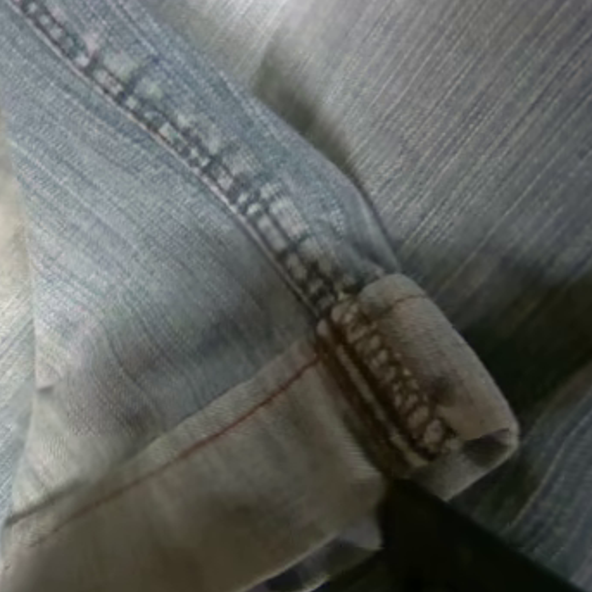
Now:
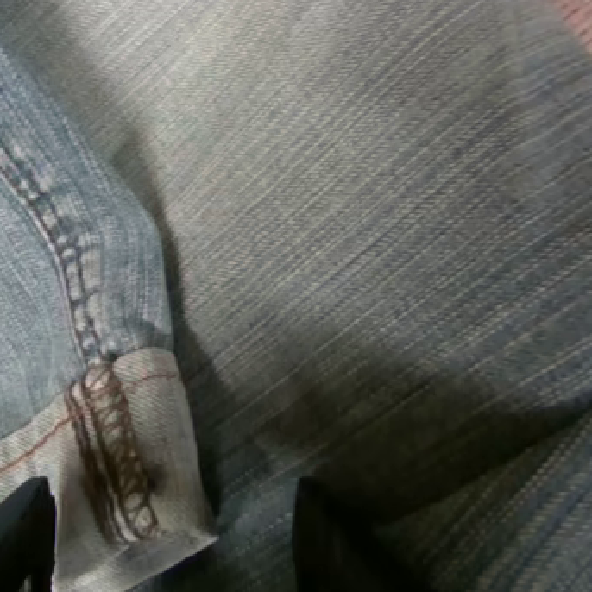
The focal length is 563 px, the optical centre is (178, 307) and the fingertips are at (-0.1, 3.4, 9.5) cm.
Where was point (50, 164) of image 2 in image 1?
[215, 125]
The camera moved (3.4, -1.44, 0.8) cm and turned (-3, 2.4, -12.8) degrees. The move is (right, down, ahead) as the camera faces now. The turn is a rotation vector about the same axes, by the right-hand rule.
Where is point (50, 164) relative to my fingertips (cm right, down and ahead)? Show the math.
In image 1: (215, 125)
Lens distortion: small
Without the rotation = (215, 125) rotated by (3, -2.4, 12.8) degrees = (235, 103)
Shift in x = 235 - 50 = 185 px
Pixels from centre = 235 - 178 = 57 px
Depth = (focal length * move right - pixels from centre * move ahead) / shift = (563 * 3.4 - 57 * 0.8) / 185 = (1914.2 - 45.6) / 185 = 1868.6 / 185 = 10.1 cm
Right of the camera = (x - centre x) * depth / focal length = (50 - 178) * 10.1 / 563 = -2.3 cm
Down from the camera = (y - centre y) * depth / focal length = (164 - 307) * 10.1 / 563 = -2.6 cm
From the fingertips = (right, down, depth) - fingertips = (-2.3, -2.6, 10.1) - (-0.1, 3.4, 9.5) = (-2.2, -6.0, 0.6) cm
Would closing now pinch that exact spot? no
